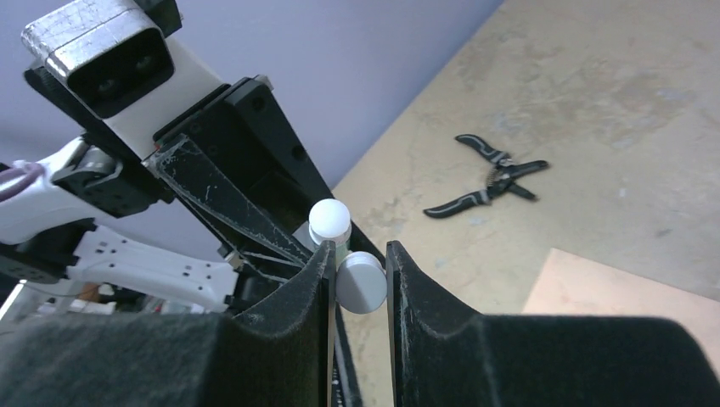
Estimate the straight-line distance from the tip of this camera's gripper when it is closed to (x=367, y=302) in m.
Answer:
0.015

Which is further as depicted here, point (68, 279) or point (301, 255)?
point (68, 279)

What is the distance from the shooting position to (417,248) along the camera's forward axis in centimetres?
51.5

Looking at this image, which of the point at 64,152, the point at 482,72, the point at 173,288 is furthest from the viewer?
the point at 482,72

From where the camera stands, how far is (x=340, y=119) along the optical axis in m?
0.734

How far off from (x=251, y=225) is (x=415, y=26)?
0.601 metres

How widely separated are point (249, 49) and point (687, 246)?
25.27 inches

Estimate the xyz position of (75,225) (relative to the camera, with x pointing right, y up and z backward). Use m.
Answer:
(-0.362, -0.021, -0.452)

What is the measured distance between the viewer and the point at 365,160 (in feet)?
2.411

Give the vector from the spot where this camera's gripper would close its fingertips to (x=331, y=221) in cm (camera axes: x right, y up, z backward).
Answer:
(-1.3, 2.1, -0.9)

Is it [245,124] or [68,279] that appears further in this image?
[68,279]

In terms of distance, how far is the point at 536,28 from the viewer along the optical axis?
538 millimetres

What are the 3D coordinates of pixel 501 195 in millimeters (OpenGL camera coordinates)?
(164, 16, -449)

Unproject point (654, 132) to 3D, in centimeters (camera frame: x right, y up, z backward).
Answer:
(27.6, 7.3, -34.9)

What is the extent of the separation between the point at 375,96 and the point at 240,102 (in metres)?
0.572

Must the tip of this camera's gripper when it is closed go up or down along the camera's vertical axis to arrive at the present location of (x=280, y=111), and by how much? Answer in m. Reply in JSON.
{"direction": "up", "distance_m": 0.077}

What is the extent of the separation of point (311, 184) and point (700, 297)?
0.298m

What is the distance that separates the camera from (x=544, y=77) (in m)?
0.482

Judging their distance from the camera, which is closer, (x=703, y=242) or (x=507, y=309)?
(x=703, y=242)

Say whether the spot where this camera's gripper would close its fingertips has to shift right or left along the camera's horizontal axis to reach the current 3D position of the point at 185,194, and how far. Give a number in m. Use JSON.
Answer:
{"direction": "left", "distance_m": 0.085}

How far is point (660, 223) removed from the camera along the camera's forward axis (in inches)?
12.26

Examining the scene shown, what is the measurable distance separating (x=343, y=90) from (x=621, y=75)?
44.9cm

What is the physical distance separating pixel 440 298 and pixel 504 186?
0.376 m

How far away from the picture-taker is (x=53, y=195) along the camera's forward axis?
1.039 feet

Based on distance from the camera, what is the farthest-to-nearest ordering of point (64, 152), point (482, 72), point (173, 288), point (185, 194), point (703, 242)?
point (482, 72) → point (173, 288) → point (64, 152) → point (703, 242) → point (185, 194)

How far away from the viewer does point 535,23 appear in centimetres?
54.5

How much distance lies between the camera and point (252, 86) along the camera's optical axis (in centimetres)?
18.4
